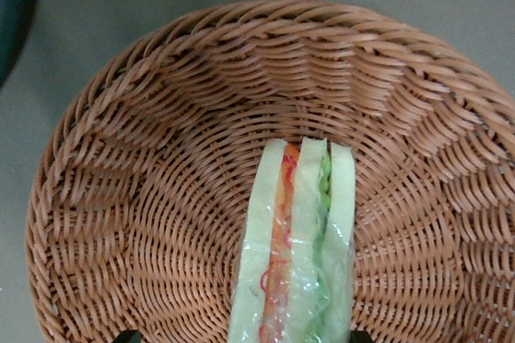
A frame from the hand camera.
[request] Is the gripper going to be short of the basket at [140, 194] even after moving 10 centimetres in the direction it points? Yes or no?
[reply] no
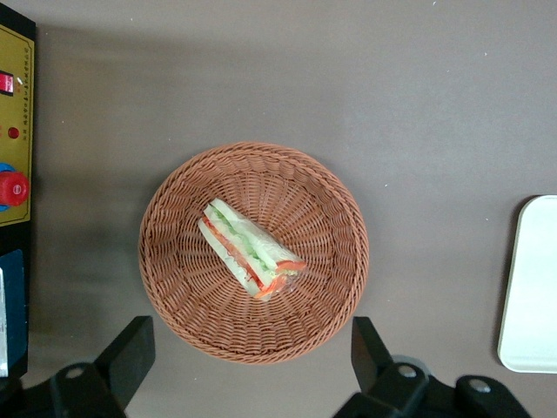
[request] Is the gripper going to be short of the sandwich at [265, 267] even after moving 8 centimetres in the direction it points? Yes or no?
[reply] yes
